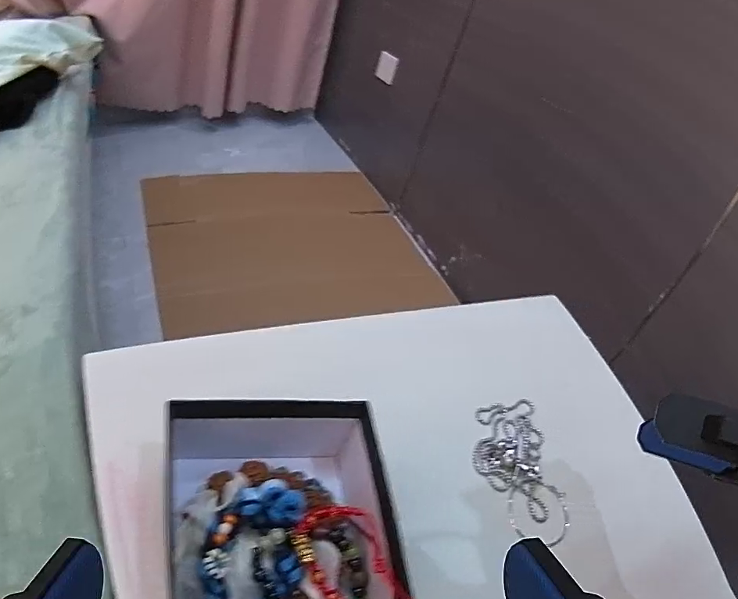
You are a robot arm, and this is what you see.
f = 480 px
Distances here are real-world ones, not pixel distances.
- distance between the spot at pixel x=423, y=230 and the spot at pixel x=538, y=379: 946 mm
- viewer distance to the spot at pixel x=333, y=51: 1609 mm
- the spot at pixel x=423, y=230 camera distance: 1305 mm
- the spot at pixel x=188, y=278 camera distance: 1008 mm
- the spot at pixel x=564, y=87–the spot at pixel x=333, y=51 distance: 1038 mm
- distance camera to the spot at pixel x=363, y=322: 383 mm
- the spot at pixel x=538, y=379 camera range: 394 mm
- depth to the spot at pixel x=420, y=158: 1278 mm
